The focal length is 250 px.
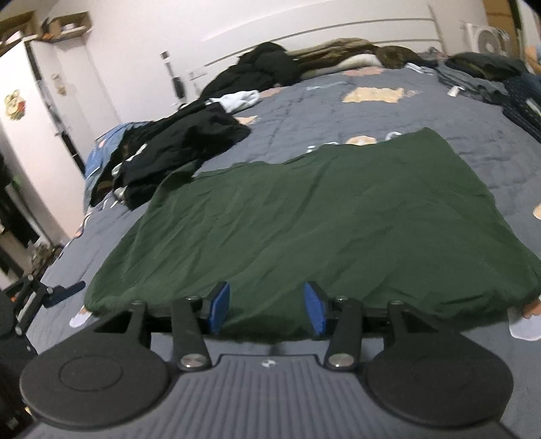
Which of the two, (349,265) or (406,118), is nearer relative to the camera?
(349,265)

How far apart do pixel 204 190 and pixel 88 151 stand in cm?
190.8

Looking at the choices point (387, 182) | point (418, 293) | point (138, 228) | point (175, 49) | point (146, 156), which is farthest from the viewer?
point (175, 49)

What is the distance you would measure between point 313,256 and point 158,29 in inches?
87.91

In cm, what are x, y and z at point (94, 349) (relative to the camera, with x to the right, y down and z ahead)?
(-4.8, 3.4, 5.2)

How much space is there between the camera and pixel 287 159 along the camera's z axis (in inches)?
18.38

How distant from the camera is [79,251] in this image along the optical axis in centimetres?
50.2

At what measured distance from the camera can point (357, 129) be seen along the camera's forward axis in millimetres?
485

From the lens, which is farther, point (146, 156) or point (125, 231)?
point (146, 156)

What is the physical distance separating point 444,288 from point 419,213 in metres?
0.08

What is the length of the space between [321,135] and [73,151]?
1.87m

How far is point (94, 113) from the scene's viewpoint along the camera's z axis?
1.74 m

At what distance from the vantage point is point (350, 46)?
3.707 feet

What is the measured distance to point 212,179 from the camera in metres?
0.46

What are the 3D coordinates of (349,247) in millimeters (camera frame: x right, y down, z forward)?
(74, 18, 218)

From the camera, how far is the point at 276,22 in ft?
4.23

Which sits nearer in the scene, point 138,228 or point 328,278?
point 328,278

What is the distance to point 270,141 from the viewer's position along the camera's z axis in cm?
57.8

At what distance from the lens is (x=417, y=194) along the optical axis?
0.23 meters

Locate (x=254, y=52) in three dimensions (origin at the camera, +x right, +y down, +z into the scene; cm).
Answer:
(-7.9, -108.3, 128.4)

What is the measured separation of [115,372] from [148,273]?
0.28 m

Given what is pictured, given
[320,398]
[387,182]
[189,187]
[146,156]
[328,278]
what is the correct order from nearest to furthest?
1. [320,398]
2. [328,278]
3. [387,182]
4. [189,187]
5. [146,156]

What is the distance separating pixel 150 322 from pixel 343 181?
26.6 centimetres
